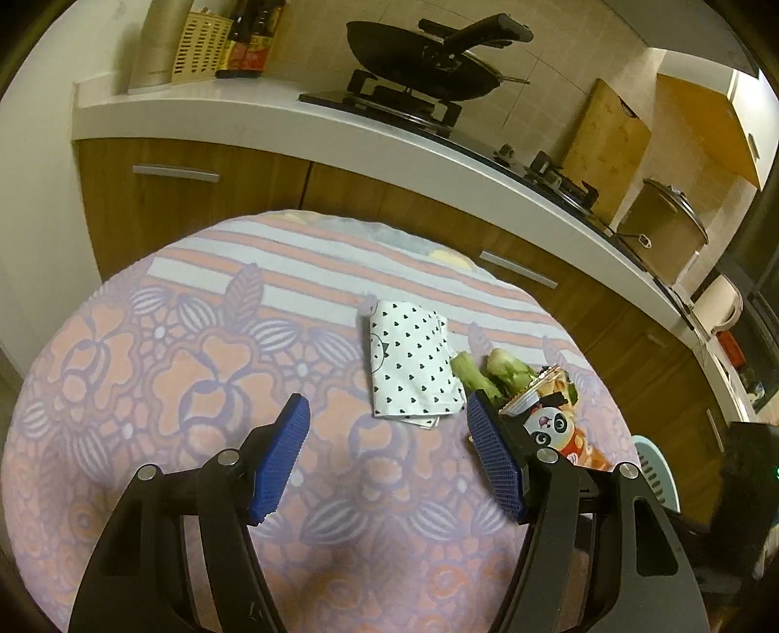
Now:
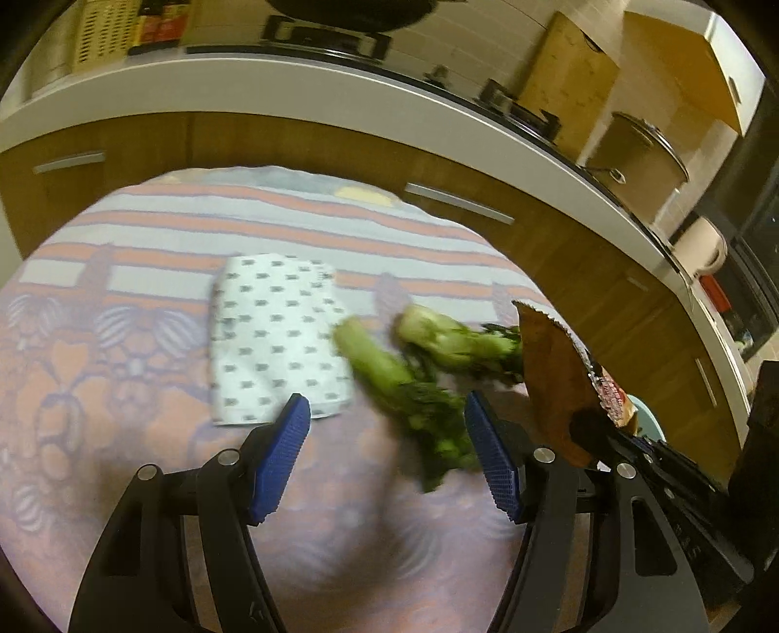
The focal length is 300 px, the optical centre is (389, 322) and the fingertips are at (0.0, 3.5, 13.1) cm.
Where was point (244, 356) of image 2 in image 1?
[398, 369]
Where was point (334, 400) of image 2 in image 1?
[456, 403]
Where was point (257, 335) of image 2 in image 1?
[405, 356]
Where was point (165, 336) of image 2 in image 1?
[326, 349]
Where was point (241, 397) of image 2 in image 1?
[397, 397]
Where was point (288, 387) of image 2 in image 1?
[429, 392]
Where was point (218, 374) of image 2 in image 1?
[378, 380]
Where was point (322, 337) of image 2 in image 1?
[446, 362]
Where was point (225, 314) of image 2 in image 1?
[383, 340]
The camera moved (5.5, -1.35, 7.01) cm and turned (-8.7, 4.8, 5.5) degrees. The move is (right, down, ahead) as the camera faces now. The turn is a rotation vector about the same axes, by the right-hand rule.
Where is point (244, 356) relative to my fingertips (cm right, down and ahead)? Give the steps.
Match in image 1: (398, 369)
Lens distortion: too large to triangulate
Depth ≈ 12.1 cm
Right of the camera ≈ -6.4 cm
Down from the camera ≈ 1.5 cm
Offset = (right, down, depth) − fingertips = (-6.4, 1.5, 12.1) − (0.0, 3.5, 13.1) = (-6.4, -2.0, -1.0) cm
Between the fingers? no
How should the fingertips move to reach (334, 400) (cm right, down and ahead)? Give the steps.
Match in image 1: (456, 403)
Lens distortion: small
Corrected for the turn = (456, 403) rotated by (8.7, -4.8, -5.5) degrees = (434, 350)
Parallax in x = 434 − 334 = 100 px
Pixels from centre = 434 − 389 = 45 px
Depth = (focal length × move right − pixels from centre × move ahead) ÷ parallax = (300 × 5.5 − 45 × 7.01) ÷ 100 = (1650 − 315.45) ÷ 100 = 1334.55 ÷ 100 = 13.3 cm
Right of the camera = (x − centre x) × depth ÷ focal length = (334 − 389) × 13.3 ÷ 300 = -2.4 cm
Down from the camera = (y − centre y) × depth ÷ focal length = (400 − 322) × 13.3 ÷ 300 = 3.5 cm
Offset = (right, down, depth) − fingertips = (-2.4, 3.5, 13.3) − (0.0, 3.5, 13.1) = (-2.4, 0.0, 0.2) cm
Between the fingers? maybe
